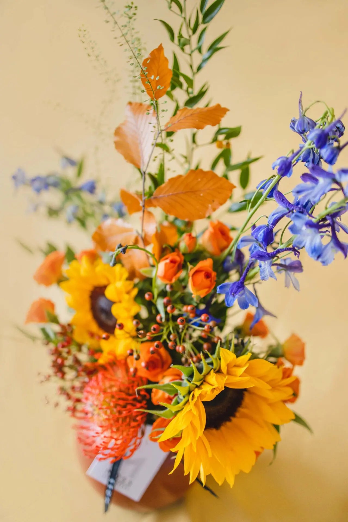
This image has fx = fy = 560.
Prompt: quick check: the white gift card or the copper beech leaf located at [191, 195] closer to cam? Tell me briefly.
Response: The copper beech leaf.

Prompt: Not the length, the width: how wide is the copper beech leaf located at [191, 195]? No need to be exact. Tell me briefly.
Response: Around 0.05 m across.

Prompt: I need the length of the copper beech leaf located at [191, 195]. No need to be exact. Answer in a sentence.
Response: I make the copper beech leaf located at [191, 195] about 0.09 m.

